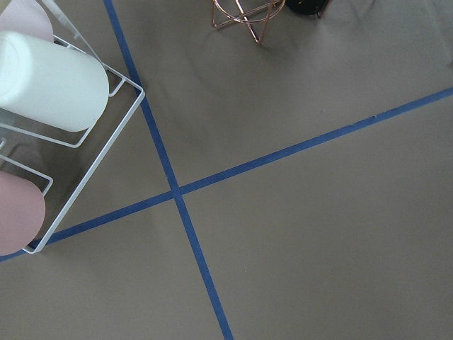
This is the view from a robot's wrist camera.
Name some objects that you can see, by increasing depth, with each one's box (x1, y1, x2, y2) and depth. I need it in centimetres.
- white cup: [0, 31, 109, 132]; 26.1 cm
- pink cup: [0, 0, 53, 42]; 29.2 cm
- pink cup: [0, 171, 45, 256]; 30.2 cm
- white dish rack: [0, 0, 145, 254]; 40.4 cm

